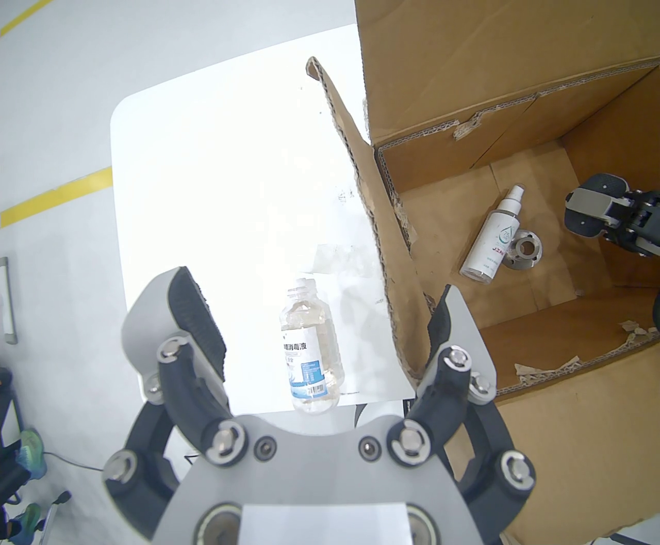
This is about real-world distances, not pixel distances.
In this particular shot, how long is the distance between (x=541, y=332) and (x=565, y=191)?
218mm

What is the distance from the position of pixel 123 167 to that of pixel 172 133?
11.5 cm

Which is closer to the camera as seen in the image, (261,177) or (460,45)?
(460,45)

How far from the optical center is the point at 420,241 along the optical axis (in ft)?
1.171

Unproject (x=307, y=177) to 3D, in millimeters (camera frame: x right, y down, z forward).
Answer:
(-22, -151, 382)

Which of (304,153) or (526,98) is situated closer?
(526,98)

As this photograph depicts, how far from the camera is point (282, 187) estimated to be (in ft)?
1.269

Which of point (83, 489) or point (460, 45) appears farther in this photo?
point (83, 489)

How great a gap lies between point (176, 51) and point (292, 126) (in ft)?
4.125

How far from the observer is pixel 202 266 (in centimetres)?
40.5

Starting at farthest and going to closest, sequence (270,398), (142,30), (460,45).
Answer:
(142,30)
(270,398)
(460,45)

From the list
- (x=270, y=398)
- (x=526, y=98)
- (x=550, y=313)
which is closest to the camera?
(x=526, y=98)

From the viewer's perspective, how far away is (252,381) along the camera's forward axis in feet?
1.288

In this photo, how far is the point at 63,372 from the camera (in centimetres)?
114.1

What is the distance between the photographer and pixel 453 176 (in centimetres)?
35.0

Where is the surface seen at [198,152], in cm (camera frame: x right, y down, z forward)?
(-20.8, -20.7, 40.6)

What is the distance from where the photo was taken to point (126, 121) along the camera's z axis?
42.6 centimetres

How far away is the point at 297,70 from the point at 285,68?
0.020 m

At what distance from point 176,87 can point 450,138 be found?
18.31 inches

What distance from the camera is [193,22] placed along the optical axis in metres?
1.073

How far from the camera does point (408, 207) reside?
0.360m

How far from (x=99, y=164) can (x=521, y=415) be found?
169.1 centimetres

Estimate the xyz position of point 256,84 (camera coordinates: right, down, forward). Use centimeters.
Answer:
(-10.8, -31.3, 39.2)
